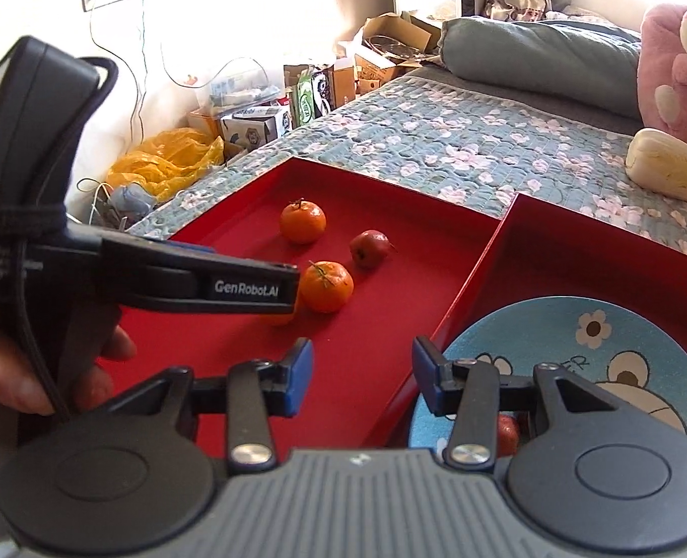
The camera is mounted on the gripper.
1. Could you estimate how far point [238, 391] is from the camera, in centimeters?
8.1 centimeters.
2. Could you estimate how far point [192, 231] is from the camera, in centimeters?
32.6 centimeters.
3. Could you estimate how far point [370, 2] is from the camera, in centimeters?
178.9 centimeters.
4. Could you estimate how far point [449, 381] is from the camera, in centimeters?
9.8 centimeters.
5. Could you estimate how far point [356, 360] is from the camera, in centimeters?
24.6 centimeters.
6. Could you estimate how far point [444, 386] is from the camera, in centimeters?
9.6 centimeters.
